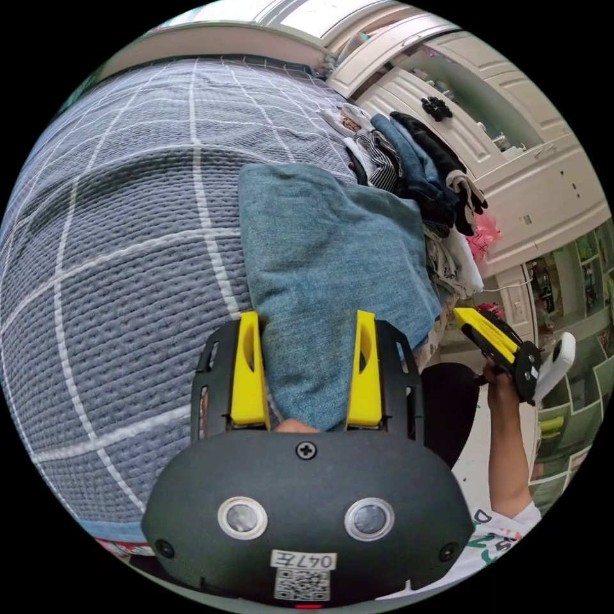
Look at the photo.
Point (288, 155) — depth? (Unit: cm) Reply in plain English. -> Point (288, 155) appears at a camera distance of 25.4 cm.
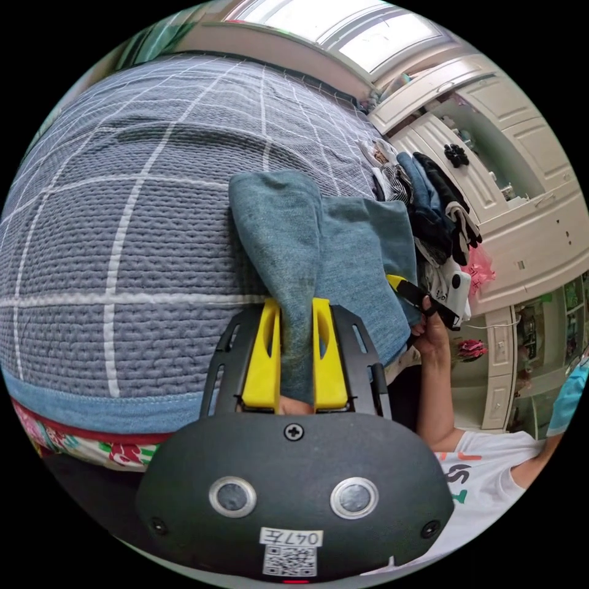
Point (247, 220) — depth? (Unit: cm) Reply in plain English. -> Point (247, 220) appears at a camera distance of 13.5 cm.
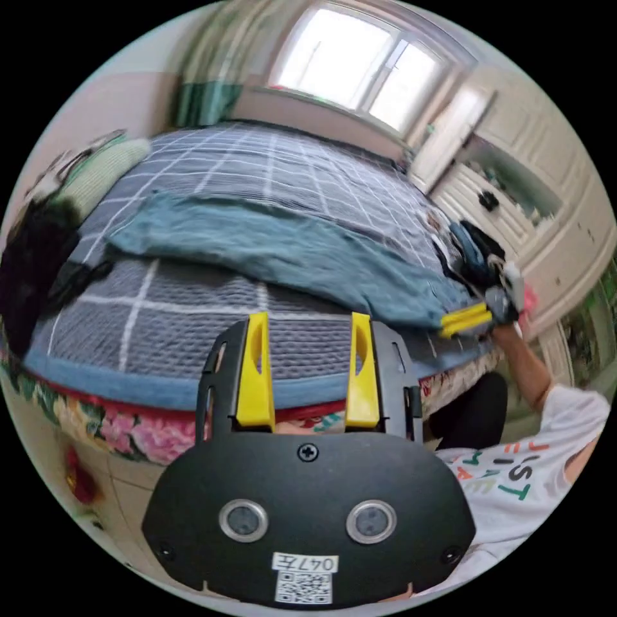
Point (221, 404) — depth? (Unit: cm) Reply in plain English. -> Point (221, 404) appears at a camera distance of 6.5 cm.
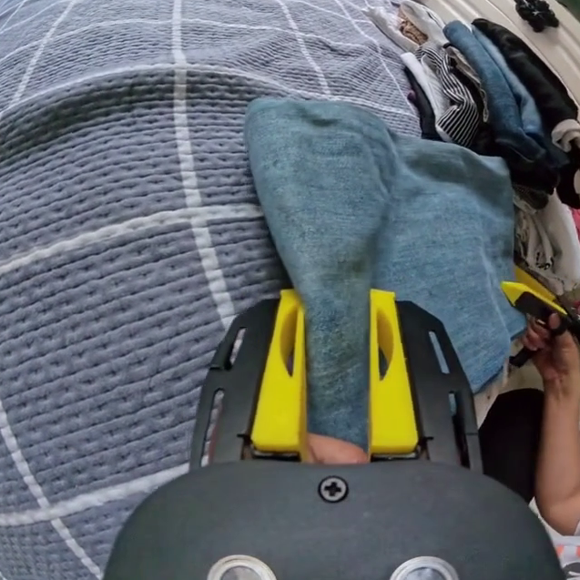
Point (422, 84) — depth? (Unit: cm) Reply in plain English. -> Point (422, 84) appears at a camera distance of 29.7 cm.
